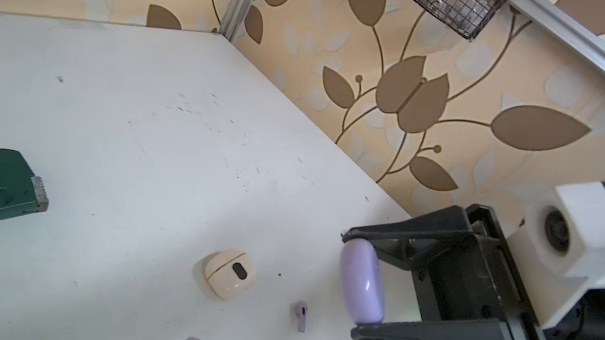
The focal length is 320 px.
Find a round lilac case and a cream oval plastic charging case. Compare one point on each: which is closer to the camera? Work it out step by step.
Round lilac case: at (361, 281), depth ≈ 19.2 cm
Cream oval plastic charging case: at (230, 272), depth ≈ 32.8 cm
Depths: 19.2 < 32.8
Closer: round lilac case
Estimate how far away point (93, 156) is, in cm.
35.9
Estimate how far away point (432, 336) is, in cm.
17.9
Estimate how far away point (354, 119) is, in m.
0.772
